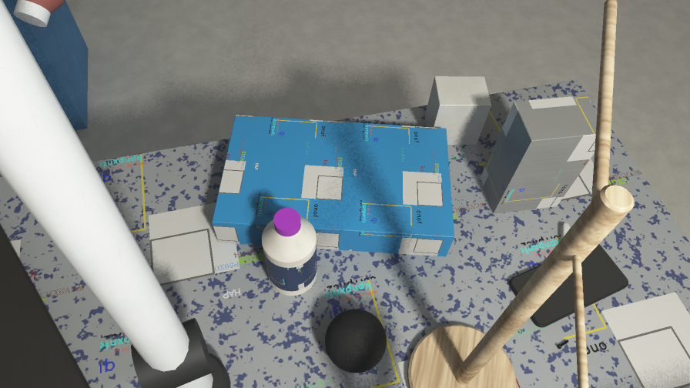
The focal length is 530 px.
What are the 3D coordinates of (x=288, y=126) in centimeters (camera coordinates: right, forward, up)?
(-8.3, 76.9, 9.8)

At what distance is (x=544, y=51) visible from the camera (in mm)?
2365

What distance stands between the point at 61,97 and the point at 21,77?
1857 mm

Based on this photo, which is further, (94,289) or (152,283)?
(152,283)

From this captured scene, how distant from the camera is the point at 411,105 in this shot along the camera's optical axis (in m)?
2.152

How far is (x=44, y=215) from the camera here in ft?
0.978

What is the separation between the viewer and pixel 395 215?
691mm

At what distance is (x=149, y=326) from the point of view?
1.363 ft

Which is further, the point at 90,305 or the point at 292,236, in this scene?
the point at 90,305

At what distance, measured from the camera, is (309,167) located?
72.9cm

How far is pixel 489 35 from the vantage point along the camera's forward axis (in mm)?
2411

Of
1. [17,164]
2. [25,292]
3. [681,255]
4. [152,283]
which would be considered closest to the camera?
[17,164]

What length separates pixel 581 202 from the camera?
78.4 centimetres

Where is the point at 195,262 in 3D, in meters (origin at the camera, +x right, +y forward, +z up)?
(-0.200, 0.706, -0.093)

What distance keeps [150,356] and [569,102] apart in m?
0.559

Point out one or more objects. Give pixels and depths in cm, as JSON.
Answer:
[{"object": "ball", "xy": [355, 340], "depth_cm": 58.4}, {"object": "bottle", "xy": [290, 252], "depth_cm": 59.9}, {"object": "box", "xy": [540, 153], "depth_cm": 65.2}]

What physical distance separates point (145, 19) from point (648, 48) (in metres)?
2.287

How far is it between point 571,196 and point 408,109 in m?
0.287
